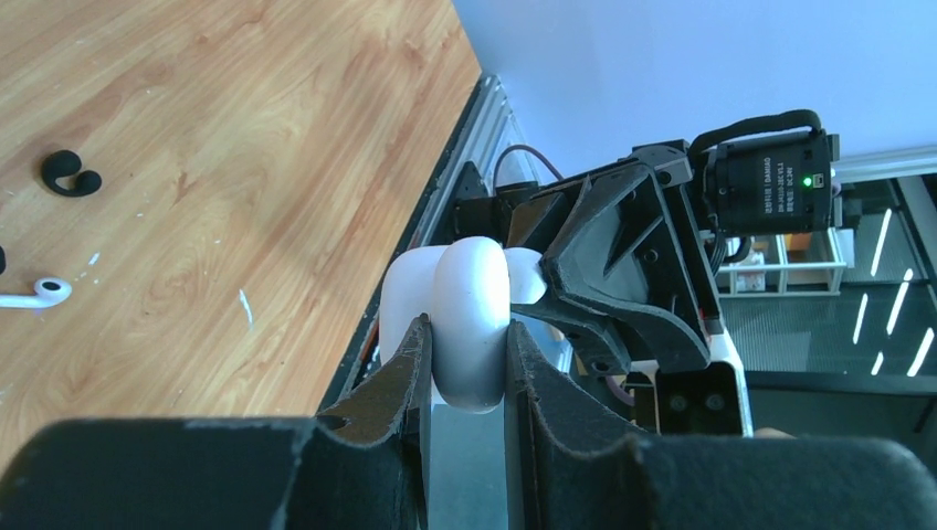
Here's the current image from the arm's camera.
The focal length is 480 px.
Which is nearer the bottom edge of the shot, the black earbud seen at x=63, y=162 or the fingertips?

The fingertips are nearer the bottom of the shot than the black earbud seen at x=63, y=162.

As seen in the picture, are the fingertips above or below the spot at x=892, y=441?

The fingertips appear above the spot at x=892, y=441 in the picture.

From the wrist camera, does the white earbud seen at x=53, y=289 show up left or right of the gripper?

For the white earbud seen at x=53, y=289, it's left.

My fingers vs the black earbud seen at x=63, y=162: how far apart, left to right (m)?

About 0.225 metres left, I think.

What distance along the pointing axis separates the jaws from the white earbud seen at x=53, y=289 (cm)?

The white earbud seen at x=53, y=289: 7.0 centimetres.

